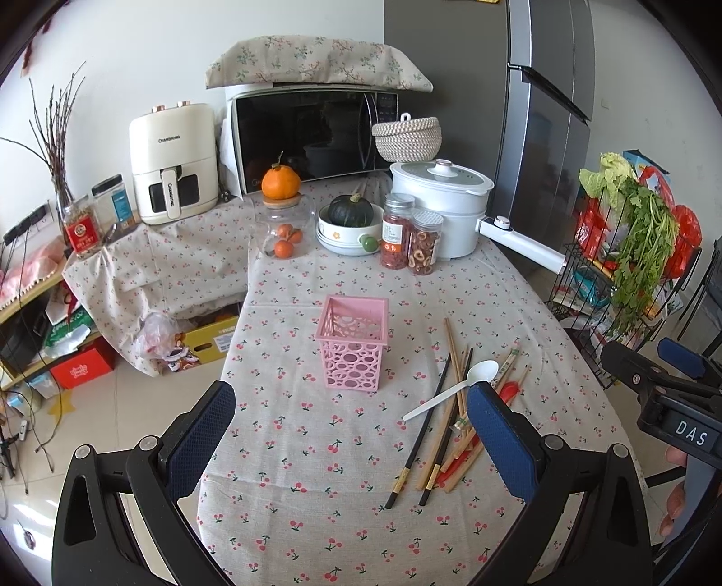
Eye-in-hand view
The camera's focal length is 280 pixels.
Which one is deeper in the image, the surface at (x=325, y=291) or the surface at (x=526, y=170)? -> The surface at (x=526, y=170)
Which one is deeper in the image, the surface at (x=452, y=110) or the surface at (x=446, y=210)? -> The surface at (x=452, y=110)
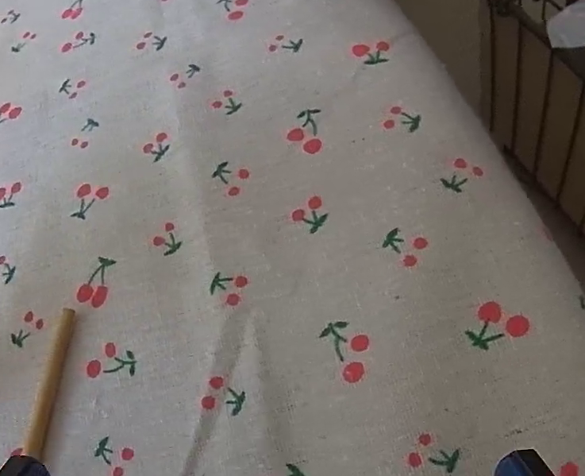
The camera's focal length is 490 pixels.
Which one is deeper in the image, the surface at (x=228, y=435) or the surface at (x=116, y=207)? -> The surface at (x=116, y=207)
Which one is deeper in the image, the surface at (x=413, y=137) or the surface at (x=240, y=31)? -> The surface at (x=240, y=31)
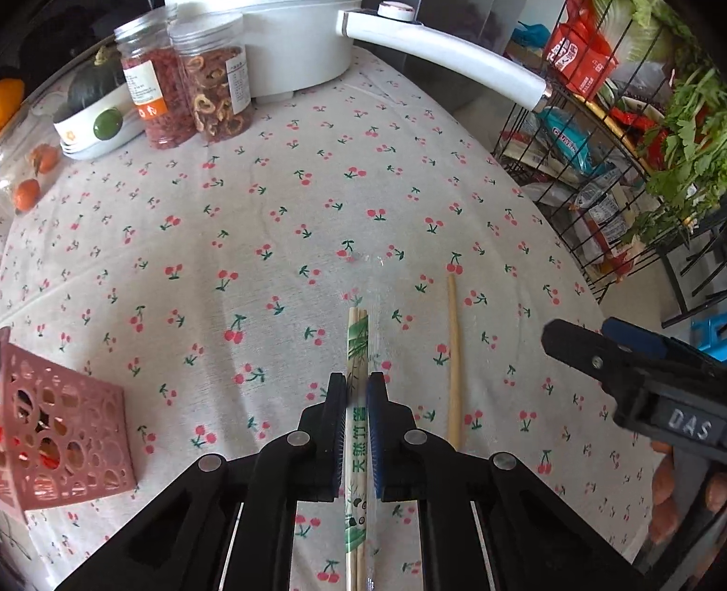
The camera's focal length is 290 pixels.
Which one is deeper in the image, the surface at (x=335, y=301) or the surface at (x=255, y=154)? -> The surface at (x=255, y=154)
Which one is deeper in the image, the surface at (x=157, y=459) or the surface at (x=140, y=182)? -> The surface at (x=140, y=182)
